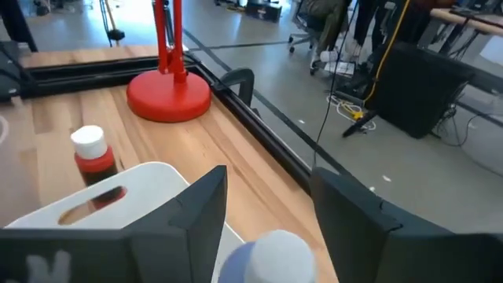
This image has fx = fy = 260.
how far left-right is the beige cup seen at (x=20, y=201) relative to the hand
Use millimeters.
210 mm left, approximately.
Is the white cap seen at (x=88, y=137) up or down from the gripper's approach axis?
It's down.
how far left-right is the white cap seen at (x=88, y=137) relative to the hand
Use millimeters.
161 mm left, approximately.
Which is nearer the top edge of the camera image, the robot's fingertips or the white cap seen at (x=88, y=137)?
The white cap seen at (x=88, y=137) is closer to the top edge than the robot's fingertips.
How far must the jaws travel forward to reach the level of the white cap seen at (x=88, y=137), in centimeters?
About 12.6 cm, forward only.
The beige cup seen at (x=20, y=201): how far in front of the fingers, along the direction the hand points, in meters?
0.091 m or so.
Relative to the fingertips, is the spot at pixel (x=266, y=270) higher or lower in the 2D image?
The spot at pixel (x=266, y=270) is lower in the 2D image.
